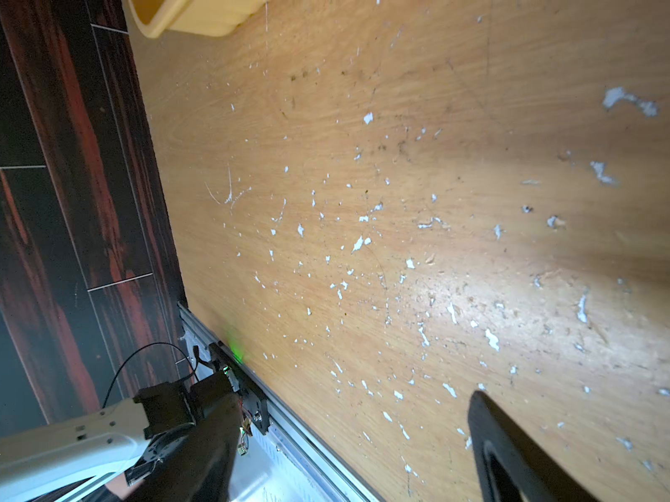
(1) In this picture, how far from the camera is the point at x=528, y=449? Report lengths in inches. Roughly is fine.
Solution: 3 inches
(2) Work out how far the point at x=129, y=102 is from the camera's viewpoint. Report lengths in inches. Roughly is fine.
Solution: 23 inches
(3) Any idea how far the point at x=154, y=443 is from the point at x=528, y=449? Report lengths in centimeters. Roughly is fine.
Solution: 45 centimeters
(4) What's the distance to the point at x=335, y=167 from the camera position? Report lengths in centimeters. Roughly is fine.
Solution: 21 centimeters
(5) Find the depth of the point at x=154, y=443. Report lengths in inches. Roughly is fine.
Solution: 15 inches
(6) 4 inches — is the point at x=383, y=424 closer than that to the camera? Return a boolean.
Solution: false
